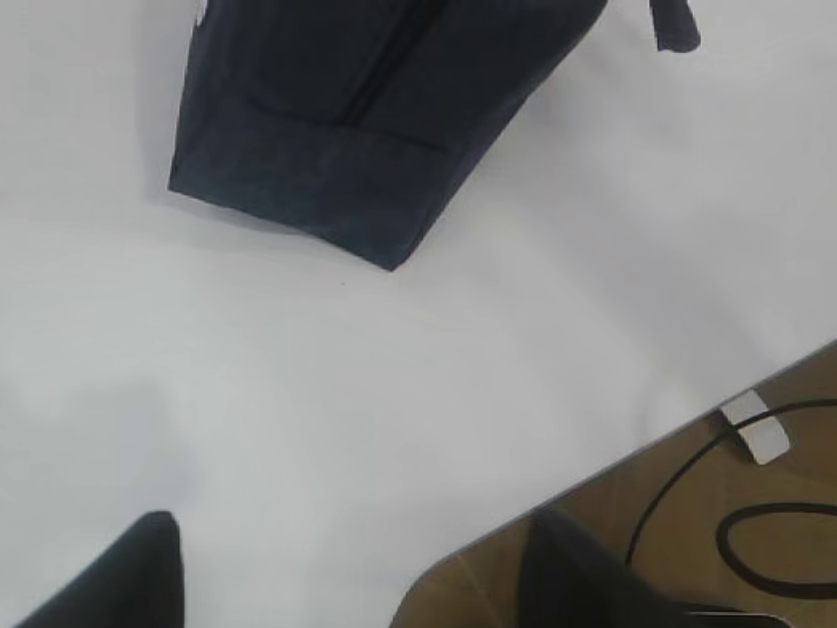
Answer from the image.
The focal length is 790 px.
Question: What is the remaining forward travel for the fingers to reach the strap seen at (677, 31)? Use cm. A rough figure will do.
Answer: approx. 26cm

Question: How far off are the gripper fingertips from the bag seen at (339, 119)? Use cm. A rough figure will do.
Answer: approx. 22cm

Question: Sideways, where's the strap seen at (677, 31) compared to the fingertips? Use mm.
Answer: 140mm right

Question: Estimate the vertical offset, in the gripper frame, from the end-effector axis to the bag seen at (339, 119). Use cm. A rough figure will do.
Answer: 5cm up

